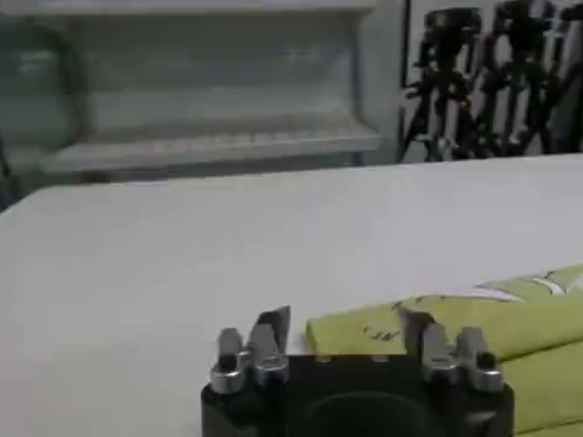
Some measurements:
**Question:** Given pixel (54, 329) and pixel (443, 58), return the one farther from the camera. Tell me briefly.
**Answer:** Comparing pixel (443, 58) and pixel (54, 329), the more distant object is pixel (443, 58).

**Question:** How far is pixel (443, 58) from pixel (54, 329)? Tell me briefly.
**Answer:** The estimated distance from pixel (54, 329) to pixel (443, 58) is 1.212 meters.

**Question:** Which is more close to camera, pixel (520, 227) or pixel (431, 187)? Tell me briefly.
**Answer:** Pixel (520, 227) and pixel (431, 187) differ in depth, and the closer of them is pixel (520, 227).

**Question:** Figure out whether pixel (360, 25) or pixel (350, 202) is nearer the camera. Tell me briefly.
**Answer:** For pixel (350, 202) versus pixel (360, 25), closer to the camera is pixel (350, 202).

**Question:** camera to pixel (298, 83) distance pls
Tell me briefly.
**Answer:** The range from the camera to pixel (298, 83) is 1.354 meters.

**Question:** Any idea how far pixel (298, 83) is from pixel (360, 25)? Tell me briefly.
**Answer:** As the crow flies, pixel (298, 83) to pixel (360, 25) is 0.272 meters.

